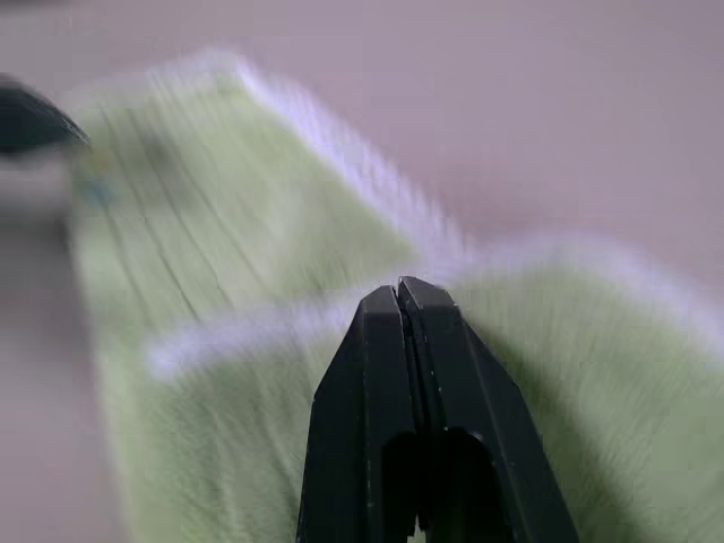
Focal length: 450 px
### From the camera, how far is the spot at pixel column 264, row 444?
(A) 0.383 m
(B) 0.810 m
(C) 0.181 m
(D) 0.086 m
(D) 0.086 m

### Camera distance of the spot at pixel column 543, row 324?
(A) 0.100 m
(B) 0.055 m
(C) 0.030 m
(A) 0.100 m

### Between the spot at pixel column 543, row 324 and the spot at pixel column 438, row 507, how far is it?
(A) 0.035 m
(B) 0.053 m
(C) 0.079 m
(B) 0.053 m

